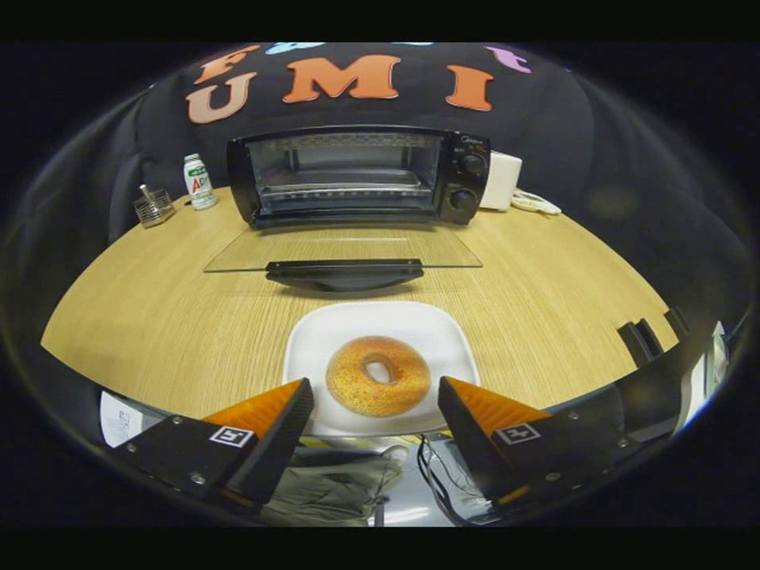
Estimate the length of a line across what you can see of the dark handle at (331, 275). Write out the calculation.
Actual size ≈ 15.3 cm
Opposite edges: (266, 276), (423, 275)
Size in the image = sqrt((423 - 266)^2 + (276 - 275)^2) = 157 px
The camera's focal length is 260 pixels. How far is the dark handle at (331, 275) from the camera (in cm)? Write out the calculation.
Distance from the camera = focal length * actual size / size in the image = 260 * 15.3 / 157 = 25.3 cm
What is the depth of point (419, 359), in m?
0.20
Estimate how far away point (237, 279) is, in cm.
28.8
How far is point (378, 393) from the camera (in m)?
0.17
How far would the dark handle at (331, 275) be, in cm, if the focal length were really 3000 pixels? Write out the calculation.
Distance from the camera = focal length * actual size / size in the image = 3000 * 15.3 / 157 = 292.4 cm
